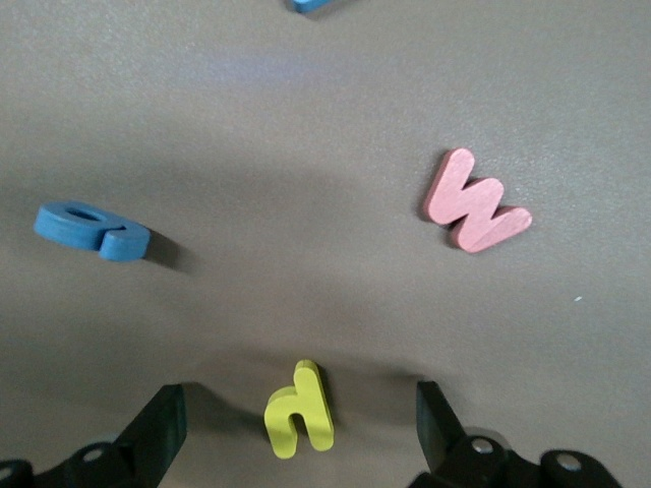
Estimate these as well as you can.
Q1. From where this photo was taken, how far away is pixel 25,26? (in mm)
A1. 130

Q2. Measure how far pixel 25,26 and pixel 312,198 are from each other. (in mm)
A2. 111

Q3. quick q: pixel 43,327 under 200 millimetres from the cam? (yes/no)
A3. Yes

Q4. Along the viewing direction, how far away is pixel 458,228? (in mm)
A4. 133

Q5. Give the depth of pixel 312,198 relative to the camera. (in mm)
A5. 137

